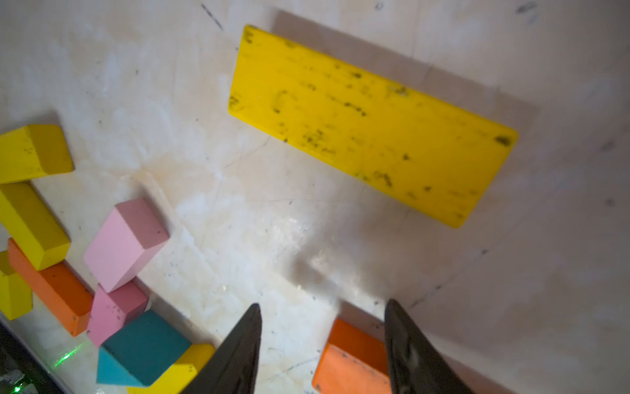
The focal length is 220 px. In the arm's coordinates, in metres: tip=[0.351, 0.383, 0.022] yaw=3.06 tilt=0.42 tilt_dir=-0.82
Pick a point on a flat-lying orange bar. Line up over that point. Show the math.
Flat-lying orange bar: pixel (351, 358)
Going straight down, the gripper lands at: (325, 302)
Offset right in the image ≈ 0.015 m
Offset up in the image ≈ -0.013 m
Image right, in the arm's axes = (cos(yaw), sin(yaw)) = (cos(3.06), sin(3.06)) = (-0.997, 0.082)
Image up, in the arm's axes = (-sin(yaw), cos(yaw)) = (-0.082, -0.997)
Move = offset right * image right + offset up * image up = 0.015 * (-0.997, 0.082) + (-0.013) * (-0.082, -0.997) = (-0.014, 0.014) m
Target = tip + move = (0.351, 0.383) + (-0.014, 0.014) = (0.337, 0.397) m
Distance to move = sqrt((-0.014)^2 + 0.014^2) = 0.01980 m
Already lined up (within 0.02 m)? 0.01980 < 0.02, so yes
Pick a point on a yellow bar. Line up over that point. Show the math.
Yellow bar: pixel (371, 125)
Going straight down, the gripper lands at: (325, 302)
Offset right in the image ≈ 0.019 m
Offset up in the image ≈ 0.075 m
Image right, in the arm's axes = (cos(yaw), sin(yaw)) = (cos(3.06), sin(3.06)) = (-0.997, 0.082)
Image up, in the arm's axes = (-sin(yaw), cos(yaw)) = (-0.082, -0.997)
Move = offset right * image right + offset up * image up = 0.019 * (-0.997, 0.082) + 0.075 * (-0.082, -0.997) = (-0.025, -0.073) m
Target = tip + move = (0.351, 0.383) + (-0.025, -0.073) = (0.326, 0.310) m
Distance to move = sqrt((-0.025)^2 + (-0.073)^2) = 0.077 m
Already lined up (within 0.02 m)? 0.077 >= 0.02, so no
